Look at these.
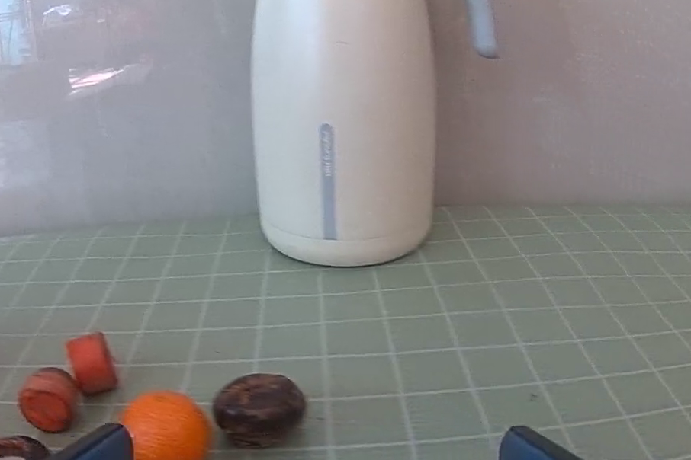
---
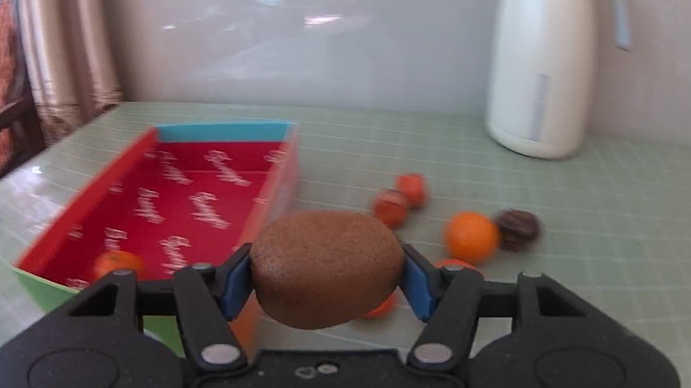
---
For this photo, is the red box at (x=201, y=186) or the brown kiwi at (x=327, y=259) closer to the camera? Going with the brown kiwi.
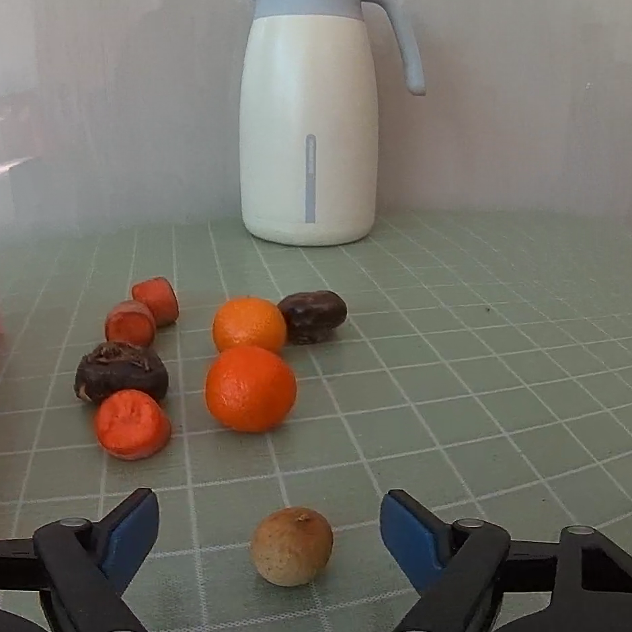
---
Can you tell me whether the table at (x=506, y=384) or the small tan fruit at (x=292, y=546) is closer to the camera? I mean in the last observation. The small tan fruit is the nearer one.
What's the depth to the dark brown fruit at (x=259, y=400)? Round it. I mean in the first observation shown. Roughly 24 cm.
